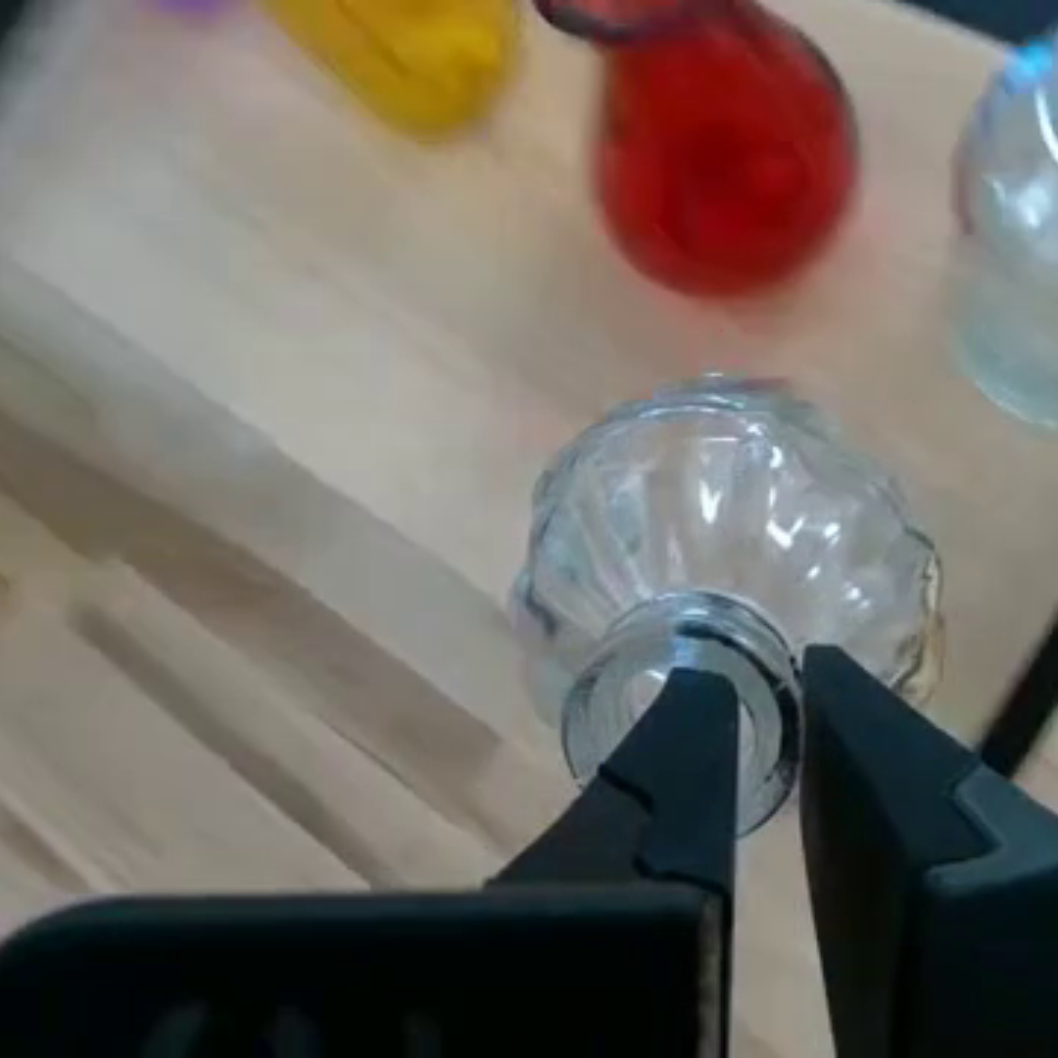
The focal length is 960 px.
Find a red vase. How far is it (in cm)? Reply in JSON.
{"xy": [727, 119], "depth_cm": 21.1}
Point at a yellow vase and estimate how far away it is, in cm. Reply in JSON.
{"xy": [421, 54], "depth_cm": 27.0}
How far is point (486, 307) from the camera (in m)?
0.28
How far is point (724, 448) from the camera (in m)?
0.12
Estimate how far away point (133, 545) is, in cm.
47.8
